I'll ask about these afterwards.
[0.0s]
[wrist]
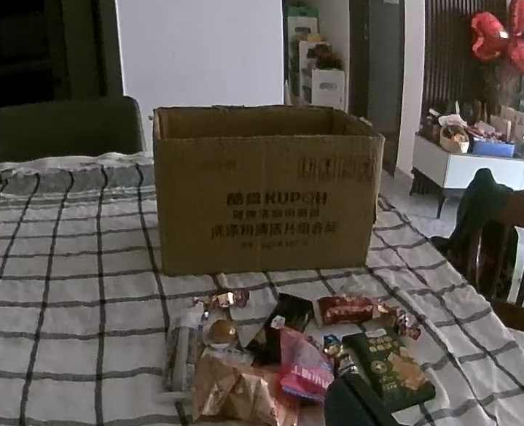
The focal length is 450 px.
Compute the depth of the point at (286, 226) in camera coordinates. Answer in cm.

46.4

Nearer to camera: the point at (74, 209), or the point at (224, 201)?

point at (224, 201)

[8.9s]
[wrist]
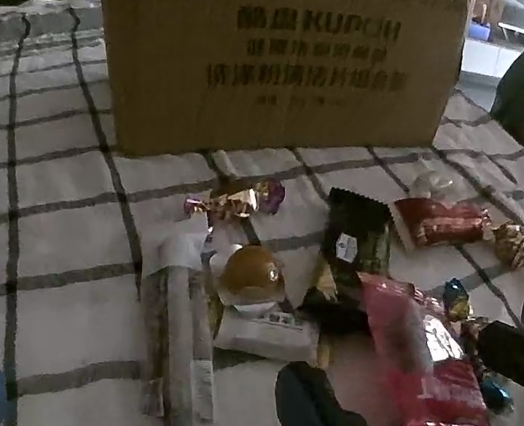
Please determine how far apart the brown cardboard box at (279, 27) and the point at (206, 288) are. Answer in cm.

14.4

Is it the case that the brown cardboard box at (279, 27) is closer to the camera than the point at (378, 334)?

No

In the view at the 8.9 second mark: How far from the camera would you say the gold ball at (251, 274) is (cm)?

18.8

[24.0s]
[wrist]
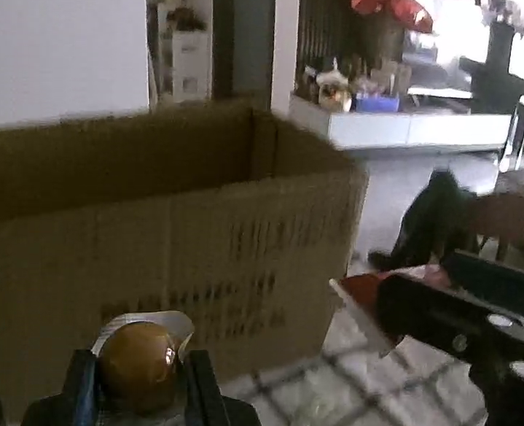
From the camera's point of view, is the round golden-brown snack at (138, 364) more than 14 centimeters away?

No

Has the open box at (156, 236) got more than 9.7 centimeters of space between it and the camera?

Yes

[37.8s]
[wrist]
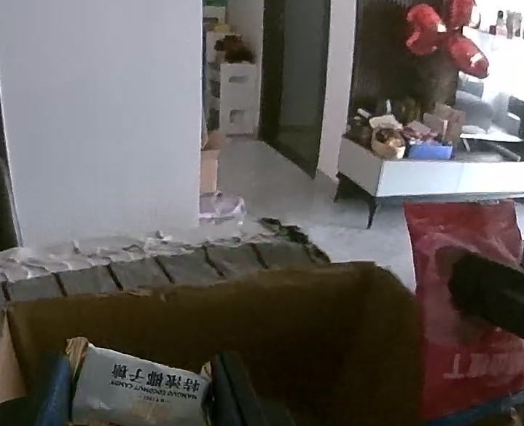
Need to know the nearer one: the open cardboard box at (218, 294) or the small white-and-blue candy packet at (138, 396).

small white-and-blue candy packet

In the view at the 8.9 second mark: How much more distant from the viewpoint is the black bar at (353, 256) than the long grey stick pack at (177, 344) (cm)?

5.7

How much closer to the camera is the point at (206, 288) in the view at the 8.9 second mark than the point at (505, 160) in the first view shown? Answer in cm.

221.4

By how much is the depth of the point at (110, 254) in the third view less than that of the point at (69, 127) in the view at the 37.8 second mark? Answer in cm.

99.6

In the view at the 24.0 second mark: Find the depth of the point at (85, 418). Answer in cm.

8.0

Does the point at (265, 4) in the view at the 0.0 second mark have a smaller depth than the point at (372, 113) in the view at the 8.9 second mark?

No

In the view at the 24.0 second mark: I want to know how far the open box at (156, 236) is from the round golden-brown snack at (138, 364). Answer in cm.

10.7

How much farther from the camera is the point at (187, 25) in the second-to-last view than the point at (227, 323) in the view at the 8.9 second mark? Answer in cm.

336.6

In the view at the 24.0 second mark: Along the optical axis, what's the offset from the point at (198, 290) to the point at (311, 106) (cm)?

216.4

